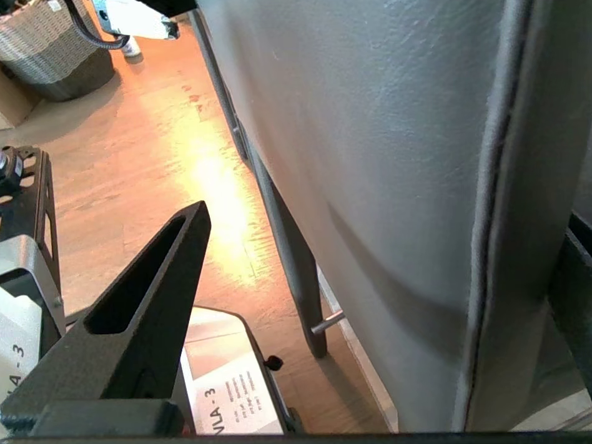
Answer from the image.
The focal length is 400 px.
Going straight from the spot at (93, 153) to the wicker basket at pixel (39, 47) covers 0.50 m.
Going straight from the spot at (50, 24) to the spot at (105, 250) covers 1.01 m.
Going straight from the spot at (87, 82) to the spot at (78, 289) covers 1.05 m.
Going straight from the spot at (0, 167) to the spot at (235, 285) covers 0.49 m.
